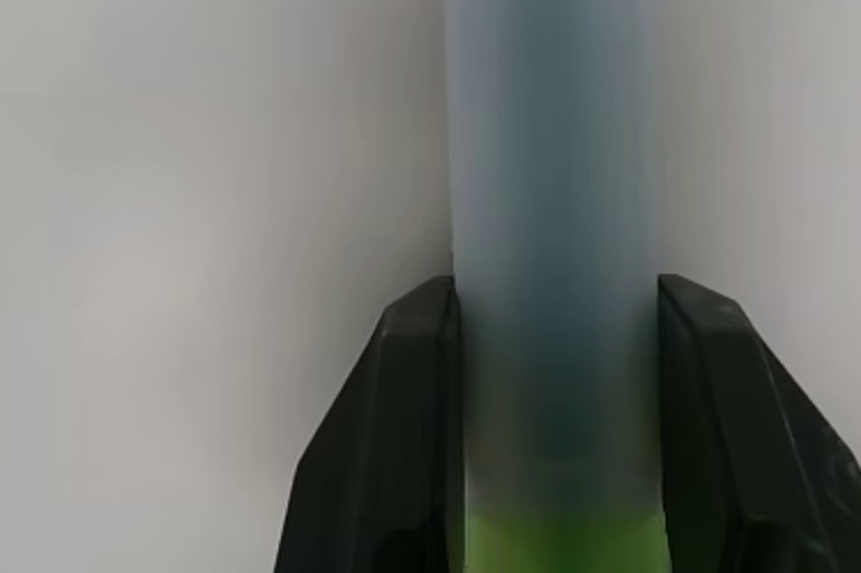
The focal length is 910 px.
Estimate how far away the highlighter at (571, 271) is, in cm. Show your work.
Real size ≈ 2.5 cm
Edges: (455, 276), (655, 269)
Size in the image = sqrt((655 - 455)^2 + (276 - 269)^2) = 200 px
Depth = focal length * real size / size in the image = 910 * 2.5 / 200 = 11.4 cm
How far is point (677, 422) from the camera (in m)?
0.10
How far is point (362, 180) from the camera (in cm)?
14.7
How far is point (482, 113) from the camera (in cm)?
11.3
